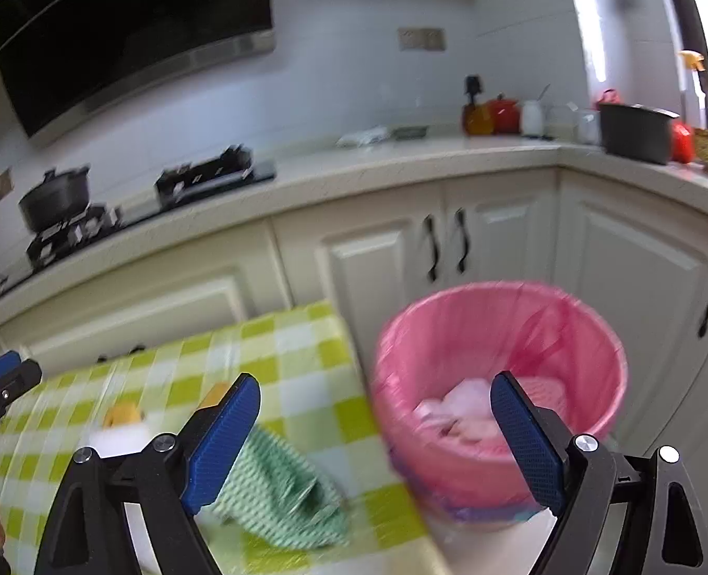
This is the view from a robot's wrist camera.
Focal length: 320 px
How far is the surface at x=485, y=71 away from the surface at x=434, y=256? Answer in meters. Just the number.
0.883

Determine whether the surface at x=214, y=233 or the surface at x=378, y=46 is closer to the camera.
surface at x=214, y=233

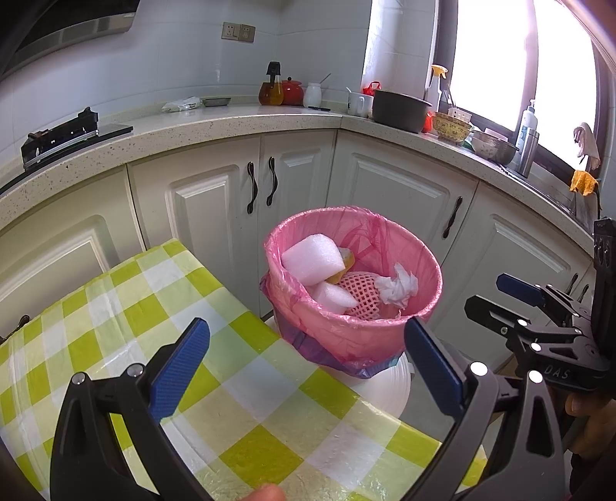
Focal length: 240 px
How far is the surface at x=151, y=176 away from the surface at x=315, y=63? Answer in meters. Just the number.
0.881

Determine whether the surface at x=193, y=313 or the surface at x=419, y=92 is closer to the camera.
surface at x=193, y=313

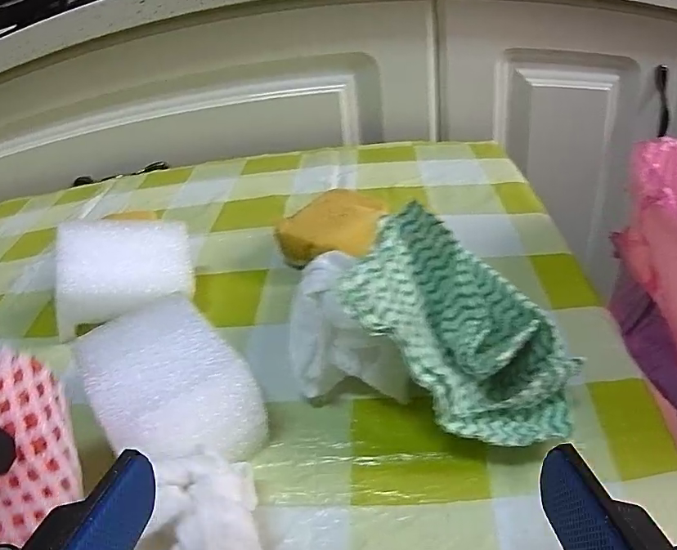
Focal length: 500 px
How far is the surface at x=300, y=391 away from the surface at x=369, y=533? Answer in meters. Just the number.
0.082

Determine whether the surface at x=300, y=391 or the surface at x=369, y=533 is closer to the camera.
surface at x=369, y=533

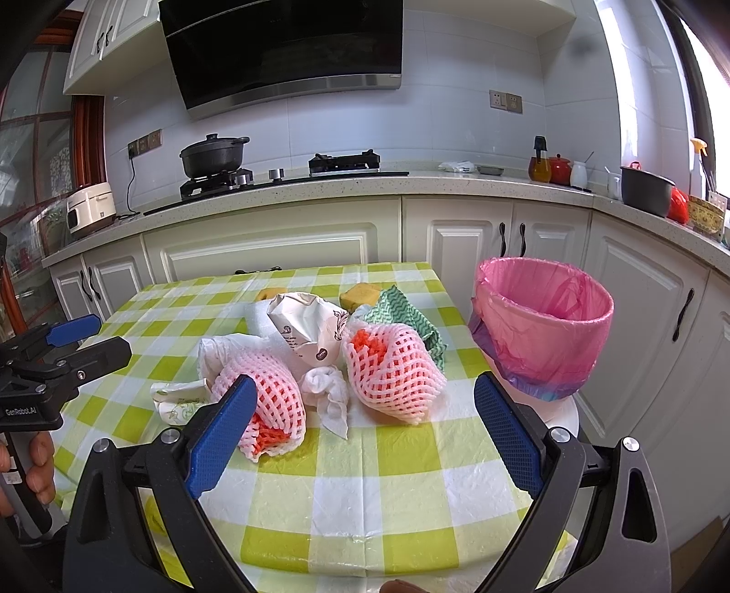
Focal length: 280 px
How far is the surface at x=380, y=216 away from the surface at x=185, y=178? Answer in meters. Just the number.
1.068

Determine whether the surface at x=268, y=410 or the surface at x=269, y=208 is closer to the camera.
surface at x=268, y=410

